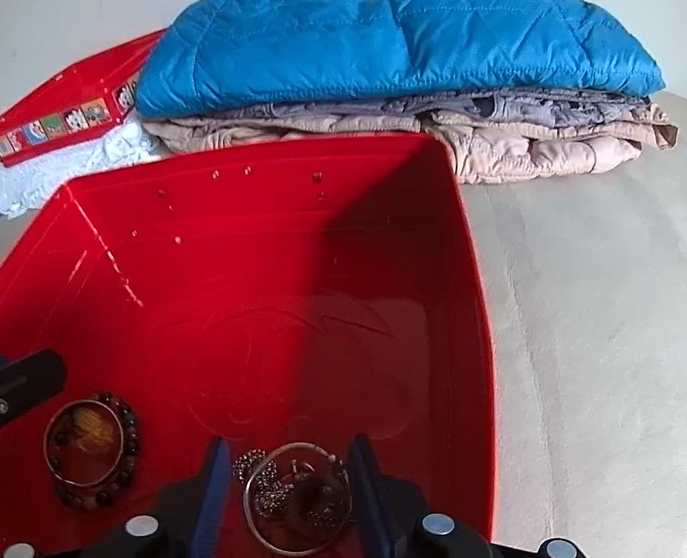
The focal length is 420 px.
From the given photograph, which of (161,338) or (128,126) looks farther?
(128,126)

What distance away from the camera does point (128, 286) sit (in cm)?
25.9

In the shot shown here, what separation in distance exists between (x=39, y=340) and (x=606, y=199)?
1.369 feet

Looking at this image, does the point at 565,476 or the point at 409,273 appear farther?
the point at 409,273

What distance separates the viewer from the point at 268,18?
1.045 feet

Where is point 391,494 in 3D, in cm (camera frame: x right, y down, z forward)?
(1.2, 4.7, 8.3)

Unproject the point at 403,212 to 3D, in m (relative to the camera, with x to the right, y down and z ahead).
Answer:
(0.037, -0.041, 0.253)

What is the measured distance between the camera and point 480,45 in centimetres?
27.3

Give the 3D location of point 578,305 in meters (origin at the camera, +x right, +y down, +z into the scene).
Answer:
(0.135, 0.010, 0.214)

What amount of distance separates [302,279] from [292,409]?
0.271ft

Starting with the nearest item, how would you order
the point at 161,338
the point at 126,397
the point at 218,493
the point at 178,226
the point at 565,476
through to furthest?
the point at 218,493
the point at 565,476
the point at 126,397
the point at 161,338
the point at 178,226

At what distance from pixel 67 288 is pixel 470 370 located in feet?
0.86

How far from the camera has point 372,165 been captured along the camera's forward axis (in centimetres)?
23.4

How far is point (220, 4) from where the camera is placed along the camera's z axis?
361 millimetres

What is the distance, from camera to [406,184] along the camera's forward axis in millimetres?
239

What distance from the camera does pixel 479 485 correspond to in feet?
0.35

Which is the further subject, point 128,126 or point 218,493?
point 128,126

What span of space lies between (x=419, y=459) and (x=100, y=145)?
407 millimetres

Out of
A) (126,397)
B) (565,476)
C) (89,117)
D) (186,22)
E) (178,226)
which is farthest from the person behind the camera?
(89,117)

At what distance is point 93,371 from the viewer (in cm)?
21.3

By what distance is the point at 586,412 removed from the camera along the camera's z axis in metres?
0.17

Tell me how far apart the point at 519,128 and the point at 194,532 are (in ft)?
1.09

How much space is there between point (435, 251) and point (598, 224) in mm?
131
